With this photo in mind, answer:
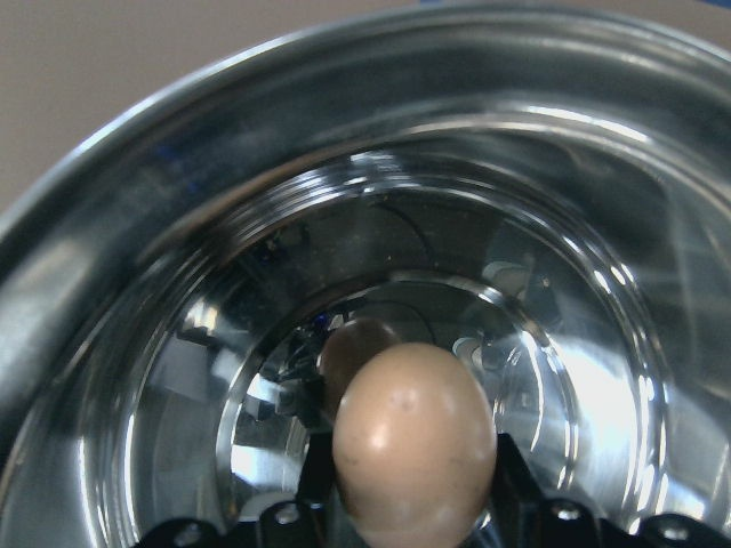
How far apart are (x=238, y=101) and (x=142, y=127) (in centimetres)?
1.7

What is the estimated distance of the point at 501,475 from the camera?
13.5 centimetres

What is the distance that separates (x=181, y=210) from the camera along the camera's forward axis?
103 millimetres

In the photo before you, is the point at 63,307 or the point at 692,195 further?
the point at 692,195

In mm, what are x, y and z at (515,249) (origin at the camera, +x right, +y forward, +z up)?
(51, 187, 8)

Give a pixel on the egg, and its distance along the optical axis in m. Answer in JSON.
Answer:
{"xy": [414, 444], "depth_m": 0.124}

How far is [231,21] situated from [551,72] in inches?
5.97

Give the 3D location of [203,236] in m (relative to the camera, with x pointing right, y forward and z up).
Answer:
(-0.047, 0.150, 0.010)

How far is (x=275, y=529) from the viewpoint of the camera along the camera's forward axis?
0.107 m

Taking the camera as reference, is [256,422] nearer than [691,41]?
No

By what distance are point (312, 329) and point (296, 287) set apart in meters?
0.017

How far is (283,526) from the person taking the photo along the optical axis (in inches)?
4.23

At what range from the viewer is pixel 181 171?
0.321 feet

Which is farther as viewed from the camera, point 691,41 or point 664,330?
point 664,330

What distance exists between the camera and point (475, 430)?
0.426 ft

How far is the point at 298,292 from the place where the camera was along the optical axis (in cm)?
18.4

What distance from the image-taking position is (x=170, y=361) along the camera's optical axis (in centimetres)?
16.6

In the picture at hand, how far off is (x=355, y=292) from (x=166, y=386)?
7.0 cm
